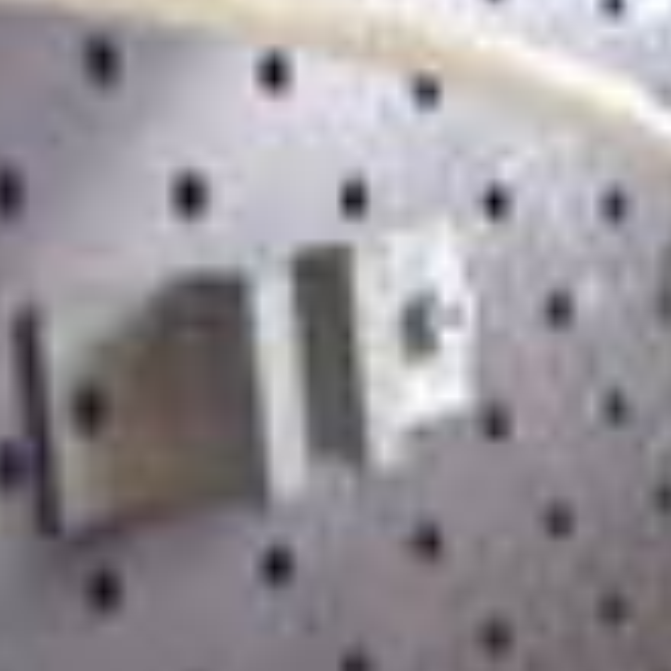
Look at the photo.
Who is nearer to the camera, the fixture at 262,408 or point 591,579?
the fixture at 262,408
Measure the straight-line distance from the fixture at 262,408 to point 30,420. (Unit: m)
0.041 m
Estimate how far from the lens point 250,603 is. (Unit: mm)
239 mm
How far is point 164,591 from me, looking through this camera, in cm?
23.0 cm
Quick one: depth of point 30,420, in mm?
216 mm
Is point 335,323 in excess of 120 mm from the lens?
yes
